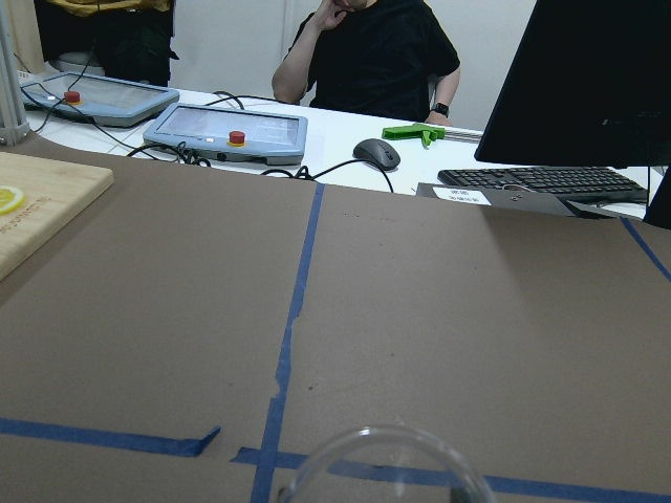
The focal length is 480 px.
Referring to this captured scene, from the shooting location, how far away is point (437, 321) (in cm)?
41.8

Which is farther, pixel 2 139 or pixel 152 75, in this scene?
pixel 152 75

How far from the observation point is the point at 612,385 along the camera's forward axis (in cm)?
37.9

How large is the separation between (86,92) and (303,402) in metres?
0.973

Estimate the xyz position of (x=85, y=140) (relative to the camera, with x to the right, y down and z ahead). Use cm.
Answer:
(-46.4, -20.1, 89.4)

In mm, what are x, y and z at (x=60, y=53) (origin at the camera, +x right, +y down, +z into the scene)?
(-865, -613, 1511)

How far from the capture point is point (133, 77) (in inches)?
52.16

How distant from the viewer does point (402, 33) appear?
158.0 cm

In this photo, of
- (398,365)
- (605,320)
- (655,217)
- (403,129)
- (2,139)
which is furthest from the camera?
(403,129)

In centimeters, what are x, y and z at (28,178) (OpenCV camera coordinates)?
(-31.8, -7.4, 49.9)

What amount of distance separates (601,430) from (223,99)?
105.0cm

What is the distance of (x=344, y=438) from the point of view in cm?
29.8

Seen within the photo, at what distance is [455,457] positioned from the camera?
293 millimetres

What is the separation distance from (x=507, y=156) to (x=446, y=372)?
0.404m

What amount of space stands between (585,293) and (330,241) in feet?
0.859

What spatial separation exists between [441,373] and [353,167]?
0.639 metres

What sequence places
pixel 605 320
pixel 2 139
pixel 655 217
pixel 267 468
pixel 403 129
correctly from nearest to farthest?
pixel 267 468 → pixel 605 320 → pixel 2 139 → pixel 655 217 → pixel 403 129

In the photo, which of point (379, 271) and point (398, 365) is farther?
point (379, 271)

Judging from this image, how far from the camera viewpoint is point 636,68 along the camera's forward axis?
0.631 meters

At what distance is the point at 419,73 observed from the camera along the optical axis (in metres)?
1.632

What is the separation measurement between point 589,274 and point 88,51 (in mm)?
1568

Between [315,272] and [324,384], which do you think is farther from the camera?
[315,272]

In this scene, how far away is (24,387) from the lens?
307 millimetres
